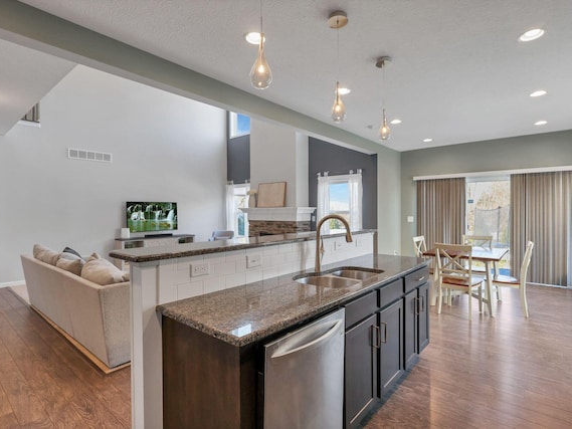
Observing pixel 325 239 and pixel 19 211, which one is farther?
pixel 19 211

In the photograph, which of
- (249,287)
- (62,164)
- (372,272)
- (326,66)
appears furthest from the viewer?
(62,164)

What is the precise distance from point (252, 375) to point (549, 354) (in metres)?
3.09

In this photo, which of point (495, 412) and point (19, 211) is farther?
point (19, 211)

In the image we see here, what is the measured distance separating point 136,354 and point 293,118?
3.41 metres

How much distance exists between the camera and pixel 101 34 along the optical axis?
2.46 meters

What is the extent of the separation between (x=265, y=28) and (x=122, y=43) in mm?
1198

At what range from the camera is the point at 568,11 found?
200cm

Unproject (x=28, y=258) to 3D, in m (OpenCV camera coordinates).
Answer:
(-3.23, 0.56, 4.10)

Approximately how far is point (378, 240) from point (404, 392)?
394cm

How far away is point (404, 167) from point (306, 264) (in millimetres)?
5260

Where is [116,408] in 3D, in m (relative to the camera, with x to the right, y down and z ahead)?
(-1.16, 1.33, 2.21)

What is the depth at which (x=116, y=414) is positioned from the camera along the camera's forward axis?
215 cm

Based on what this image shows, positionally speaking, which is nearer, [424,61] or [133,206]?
[424,61]

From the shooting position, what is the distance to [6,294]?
5.20 meters

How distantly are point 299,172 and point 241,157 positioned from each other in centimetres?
274

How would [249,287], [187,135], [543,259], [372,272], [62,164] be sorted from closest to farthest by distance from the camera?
[249,287] → [372,272] → [543,259] → [62,164] → [187,135]

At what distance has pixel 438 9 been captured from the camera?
2032 millimetres

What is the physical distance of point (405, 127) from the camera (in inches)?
193

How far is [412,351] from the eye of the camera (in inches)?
97.9

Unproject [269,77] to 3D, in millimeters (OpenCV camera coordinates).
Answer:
(-91, -804, 1858)

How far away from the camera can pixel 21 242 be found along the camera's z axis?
602 cm

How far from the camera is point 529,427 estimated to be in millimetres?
1899
